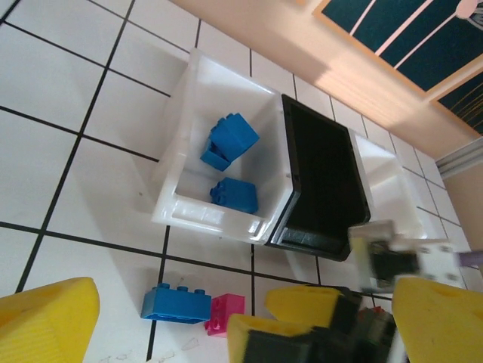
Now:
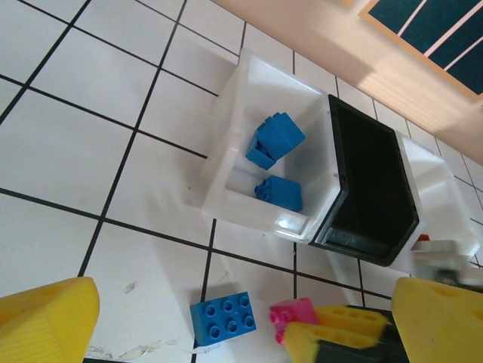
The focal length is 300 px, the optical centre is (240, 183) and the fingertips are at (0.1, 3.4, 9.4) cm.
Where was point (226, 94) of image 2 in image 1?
[177, 96]
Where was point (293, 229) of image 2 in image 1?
[249, 231]
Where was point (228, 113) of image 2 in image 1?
[178, 116]
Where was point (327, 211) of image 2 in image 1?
[281, 211]
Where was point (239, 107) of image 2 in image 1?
[188, 109]
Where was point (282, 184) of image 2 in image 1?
[236, 186]
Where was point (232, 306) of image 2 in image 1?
[186, 311]
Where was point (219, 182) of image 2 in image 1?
[169, 188]
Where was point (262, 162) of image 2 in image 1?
[217, 164]
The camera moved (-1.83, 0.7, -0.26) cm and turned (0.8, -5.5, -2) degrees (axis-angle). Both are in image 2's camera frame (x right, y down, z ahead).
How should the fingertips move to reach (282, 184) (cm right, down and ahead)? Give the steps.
Match in image 1: (236, 186)
Lens distortion: small
Corrected for the turn = (236, 186) rotated by (-0.8, 5.5, 2) degrees = (265, 191)
Shift in x = 265 - 282 = -17 px
Pixels from centre = 265 - 240 = 25 px
Depth = (focal length · move right - pixels from centre · move ahead) / shift = (300 · (-1.83) - 25 · (-0.26)) / (-17) = (-549 - (-6.5)) / (-17) = -542.5 / (-17) = 31.9 cm
Right of the camera = (x - centre x) · depth / focal length = (282 - 240) · 31.9 / 300 = 4.5 cm
Down from the camera = (y - centre y) · depth / focal length = (184 - 183) · 31.9 / 300 = 0.1 cm
From the fingertips = (right, down, depth) - fingertips = (4.5, 0.1, 31.9) - (0.1, 3.4, 9.4) = (4.4, -3.3, 22.5) cm
Between the fingers? no
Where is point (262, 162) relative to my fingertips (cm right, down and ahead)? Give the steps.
Match in image 1: (217, 164)
Lens distortion: small
Corrected for the turn = (217, 164) rotated by (-0.8, 5.5, 2) degrees = (246, 168)
Shift in x = 246 - 262 = -16 px
Pixels from centre = 246 - 240 = 6 px
Depth = (focal length · move right - pixels from centre · move ahead) / shift = (300 · (-1.83) - 6 · (-0.26)) / (-16) = (-549 - (-1.56)) / (-16) = -547.44 / (-16) = 34.2 cm
Right of the camera = (x - centre x) · depth / focal length = (262 - 240) · 34.2 / 300 = 2.5 cm
Down from the camera = (y - centre y) · depth / focal length = (162 - 183) · 34.2 / 300 = -2.4 cm
From the fingertips = (right, down, depth) - fingertips = (2.5, -2.4, 34.2) - (0.1, 3.4, 9.4) = (2.4, -5.8, 24.8) cm
Between the fingers? no
